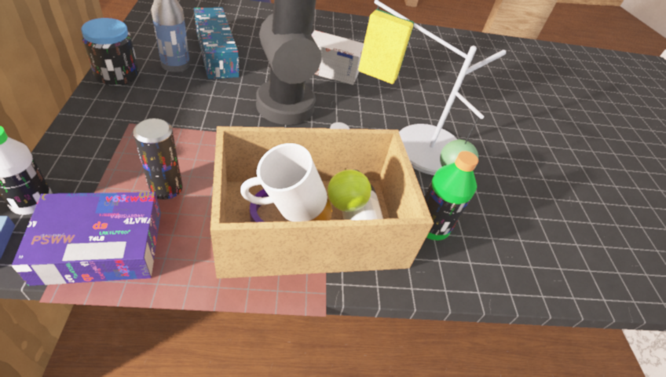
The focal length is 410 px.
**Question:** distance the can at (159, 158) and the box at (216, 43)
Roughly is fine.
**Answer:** 403 millimeters

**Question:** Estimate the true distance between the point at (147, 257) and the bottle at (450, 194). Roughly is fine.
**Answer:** 448 millimeters

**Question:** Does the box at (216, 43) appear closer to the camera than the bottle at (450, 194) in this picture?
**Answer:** no

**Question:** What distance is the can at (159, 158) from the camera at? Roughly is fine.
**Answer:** 609 millimeters

